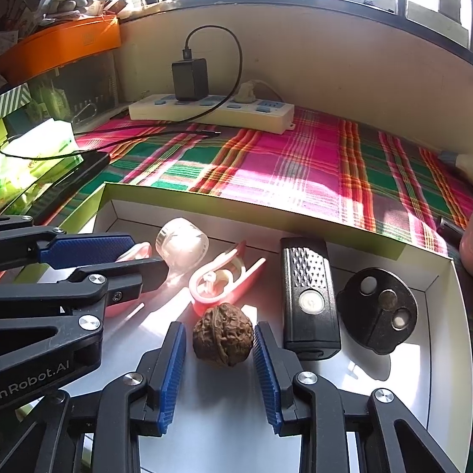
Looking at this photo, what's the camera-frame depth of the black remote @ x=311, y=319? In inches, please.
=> Its depth is about 4.3 inches.
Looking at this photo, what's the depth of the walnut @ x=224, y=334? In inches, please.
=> Its depth is about 4.2 inches.
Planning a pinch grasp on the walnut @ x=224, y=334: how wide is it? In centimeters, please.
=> About 2.7 centimeters, judging by the image.
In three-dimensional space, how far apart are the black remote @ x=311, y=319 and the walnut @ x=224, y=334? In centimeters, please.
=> Roughly 4.0 centimeters.
